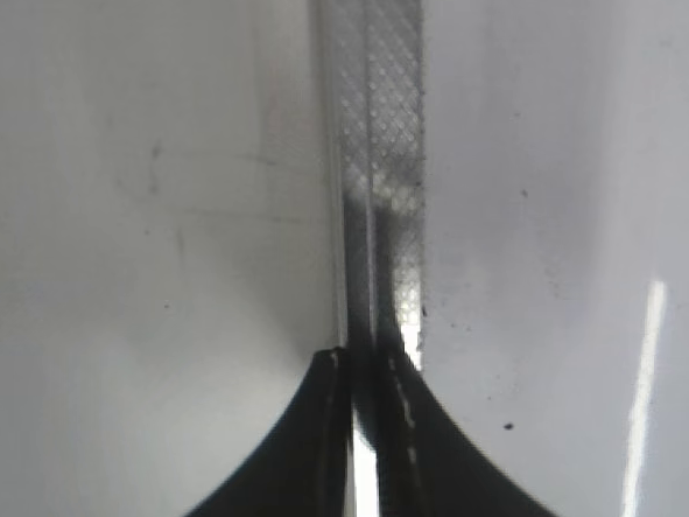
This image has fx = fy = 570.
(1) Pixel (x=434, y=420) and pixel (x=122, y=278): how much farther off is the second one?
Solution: 0.9 inches
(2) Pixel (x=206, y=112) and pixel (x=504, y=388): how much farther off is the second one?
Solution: 0.9 inches
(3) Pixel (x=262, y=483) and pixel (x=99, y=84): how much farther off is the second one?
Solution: 1.1 inches
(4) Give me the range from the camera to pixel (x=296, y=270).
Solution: 4.6 inches
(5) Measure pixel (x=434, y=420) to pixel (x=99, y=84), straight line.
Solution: 3.2 inches
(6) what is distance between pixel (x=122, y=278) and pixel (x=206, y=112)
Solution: 1.4 inches
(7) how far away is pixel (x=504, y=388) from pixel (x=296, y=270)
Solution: 2.1 inches
